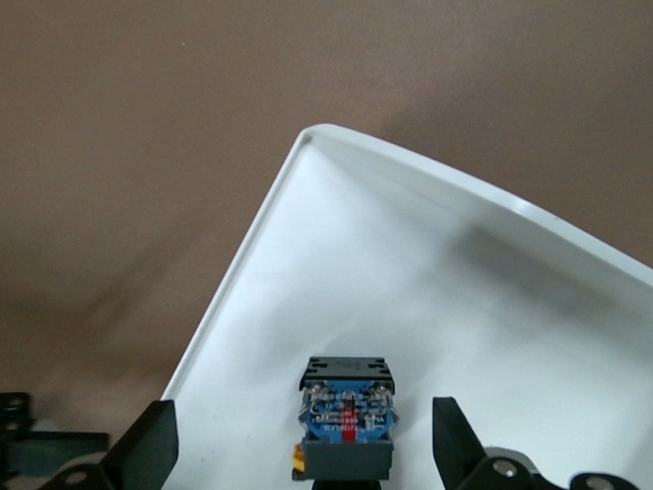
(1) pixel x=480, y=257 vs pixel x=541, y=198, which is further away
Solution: Pixel x=541, y=198.
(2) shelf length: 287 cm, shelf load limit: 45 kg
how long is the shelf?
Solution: 287 cm
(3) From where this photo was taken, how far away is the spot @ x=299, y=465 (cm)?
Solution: 16.5 cm.
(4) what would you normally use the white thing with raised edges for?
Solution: holding or carrying things
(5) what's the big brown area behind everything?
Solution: it's a plain, flat brown surface, like a tabletop.
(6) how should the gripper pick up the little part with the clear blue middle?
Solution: gently, by its solid dark sides
